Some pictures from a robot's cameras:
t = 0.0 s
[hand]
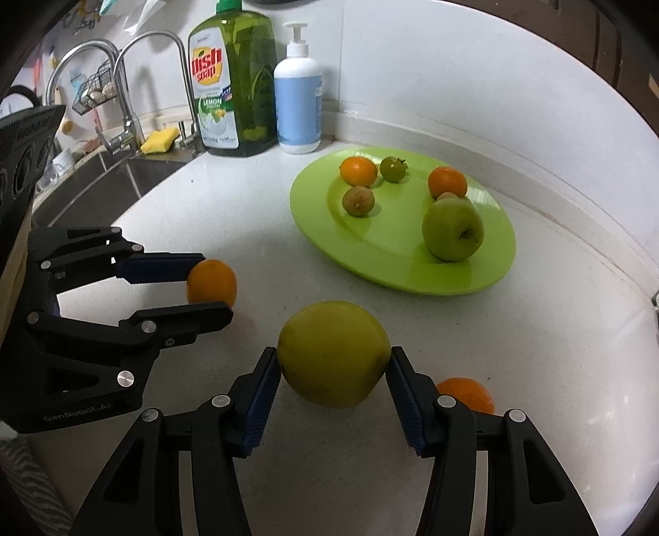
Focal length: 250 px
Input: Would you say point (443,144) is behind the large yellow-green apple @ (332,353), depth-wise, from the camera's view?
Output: Yes.
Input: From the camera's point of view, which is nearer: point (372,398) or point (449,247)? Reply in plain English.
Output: Of point (372,398) and point (449,247), the camera is closer to point (372,398).
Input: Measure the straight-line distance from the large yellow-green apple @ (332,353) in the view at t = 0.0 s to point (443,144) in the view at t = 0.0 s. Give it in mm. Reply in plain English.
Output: Going straight from the large yellow-green apple @ (332,353) in the view at t = 0.0 s to point (443,144) in the view at t = 0.0 s covers 323 mm.
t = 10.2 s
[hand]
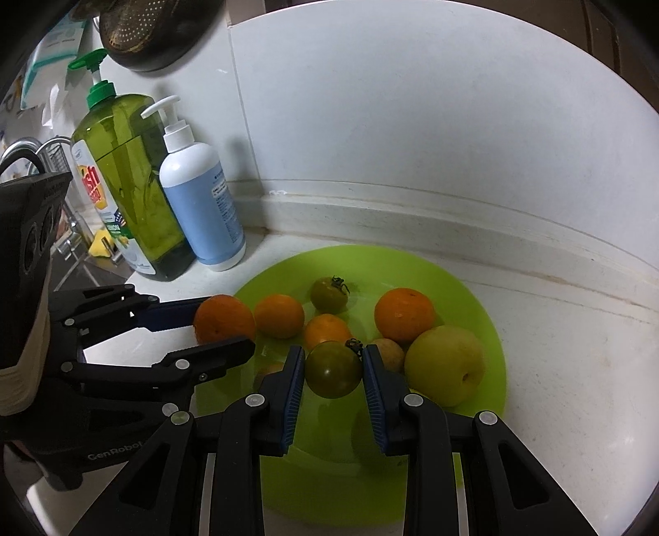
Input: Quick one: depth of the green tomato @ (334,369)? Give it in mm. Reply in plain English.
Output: The green tomato @ (334,369) is at a depth of 109 mm.
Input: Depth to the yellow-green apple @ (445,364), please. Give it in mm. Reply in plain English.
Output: The yellow-green apple @ (445,364) sits 122 mm from the camera.
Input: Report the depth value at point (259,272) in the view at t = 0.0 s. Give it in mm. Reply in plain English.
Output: Along the camera's viewing axis, point (259,272) in the view at t = 0.0 s is 187 mm out.
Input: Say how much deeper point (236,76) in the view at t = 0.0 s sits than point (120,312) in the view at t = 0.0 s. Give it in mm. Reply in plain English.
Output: Taking point (120,312) in the view at t = 0.0 s as the reference, point (236,76) in the view at t = 0.0 s is farther away by 54 mm.
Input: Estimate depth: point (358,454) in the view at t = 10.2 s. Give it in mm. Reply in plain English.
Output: Measured from the camera, point (358,454) in the view at t = 10.2 s is 130 mm away.
